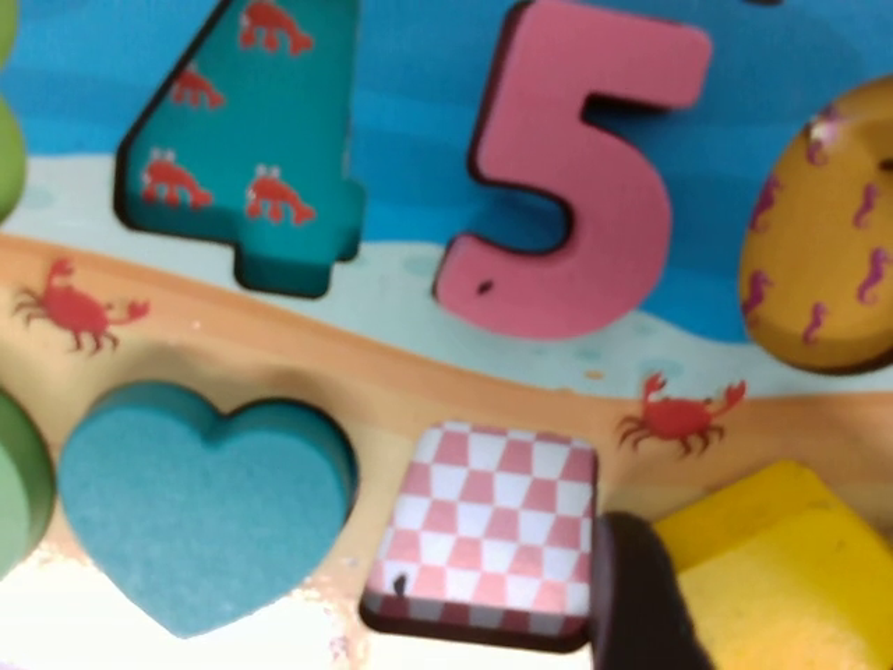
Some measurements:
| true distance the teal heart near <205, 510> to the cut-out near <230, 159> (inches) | 1.8 |
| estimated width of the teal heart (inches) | 1.4 |
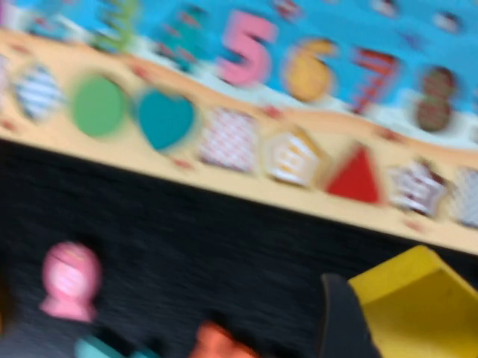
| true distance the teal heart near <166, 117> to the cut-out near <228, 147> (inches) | 1.6 |
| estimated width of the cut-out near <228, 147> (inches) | 1.3 |
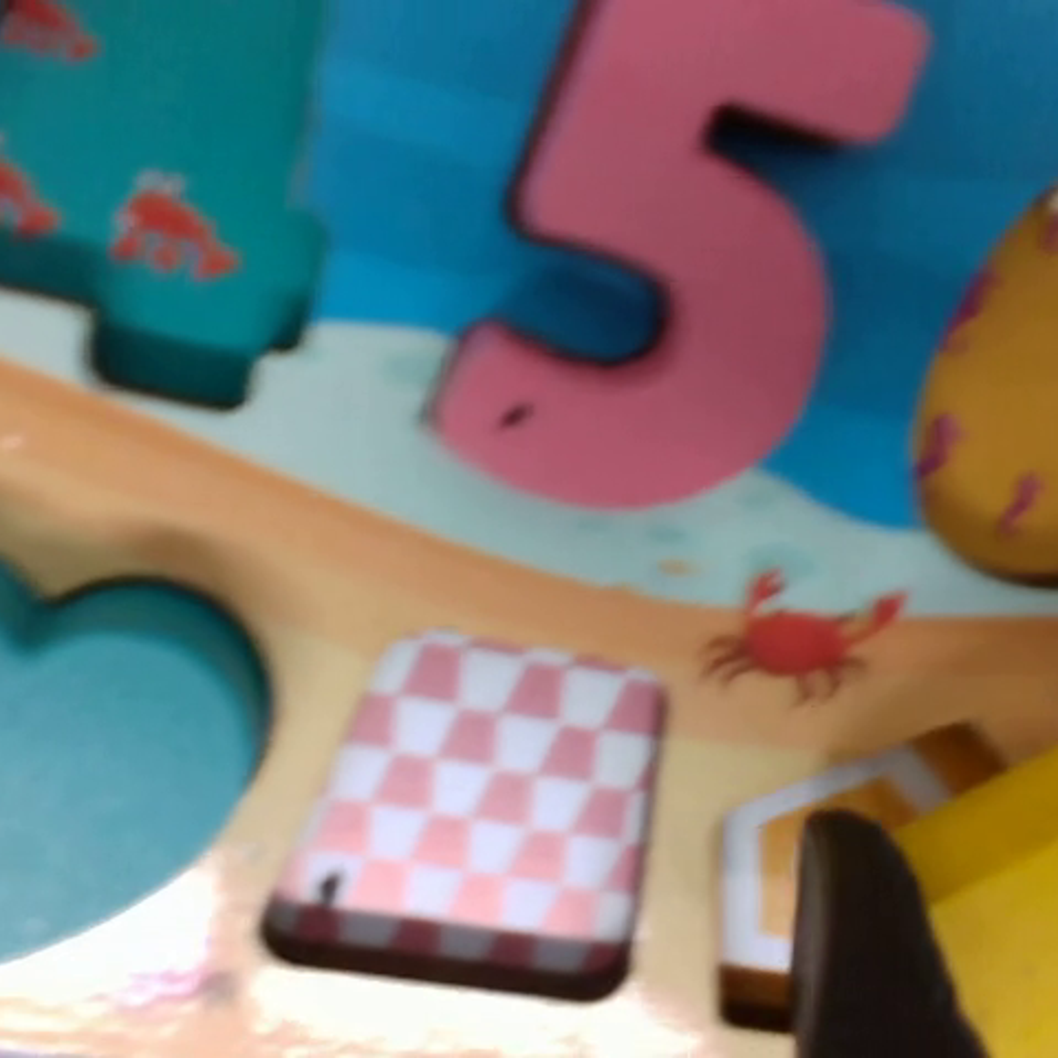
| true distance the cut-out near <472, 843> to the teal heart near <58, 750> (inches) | 1.5 |
